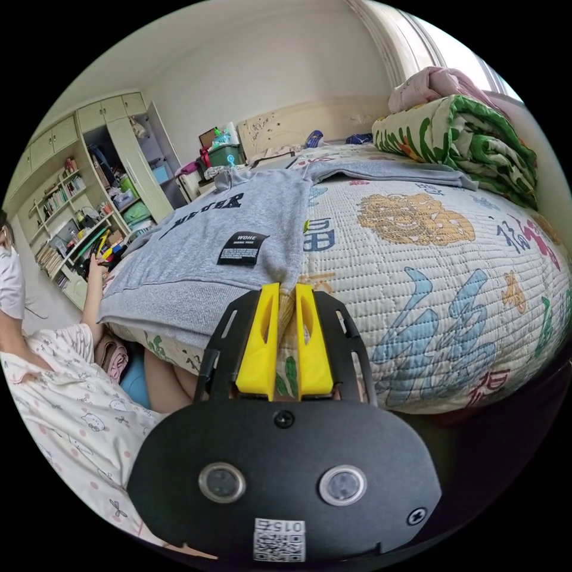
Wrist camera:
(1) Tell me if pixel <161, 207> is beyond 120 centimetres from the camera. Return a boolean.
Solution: true
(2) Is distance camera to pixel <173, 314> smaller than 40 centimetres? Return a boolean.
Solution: true
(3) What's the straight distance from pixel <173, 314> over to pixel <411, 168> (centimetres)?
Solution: 81.2 centimetres
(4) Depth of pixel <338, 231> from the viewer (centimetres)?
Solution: 26.5 centimetres
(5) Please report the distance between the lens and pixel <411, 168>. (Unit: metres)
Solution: 0.418 metres
